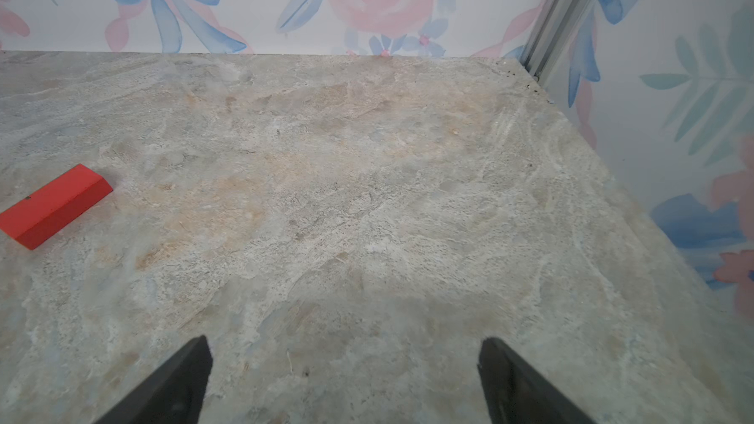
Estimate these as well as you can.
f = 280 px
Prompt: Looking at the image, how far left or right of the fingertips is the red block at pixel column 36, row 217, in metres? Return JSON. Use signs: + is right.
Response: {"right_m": -0.217}

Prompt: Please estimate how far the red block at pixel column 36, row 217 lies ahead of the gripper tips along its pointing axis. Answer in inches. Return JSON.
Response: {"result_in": 4.0}

